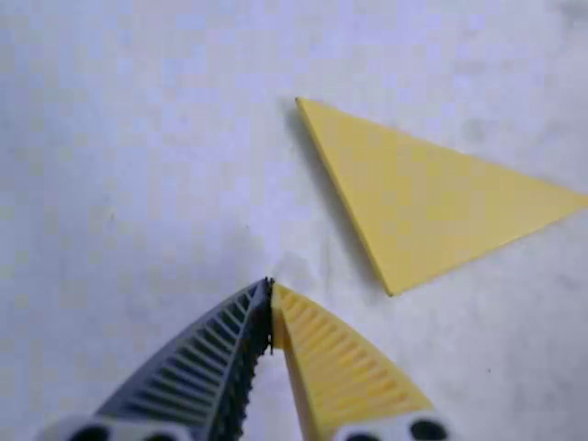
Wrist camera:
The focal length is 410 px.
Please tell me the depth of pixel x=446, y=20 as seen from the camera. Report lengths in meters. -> 0.134 meters
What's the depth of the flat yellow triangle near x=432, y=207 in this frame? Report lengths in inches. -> 5.0 inches
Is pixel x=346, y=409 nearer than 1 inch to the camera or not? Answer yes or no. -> no
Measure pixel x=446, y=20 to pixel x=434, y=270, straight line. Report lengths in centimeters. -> 8.0 centimeters
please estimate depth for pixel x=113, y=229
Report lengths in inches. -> 5.6 inches
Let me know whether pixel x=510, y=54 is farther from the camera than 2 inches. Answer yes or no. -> yes
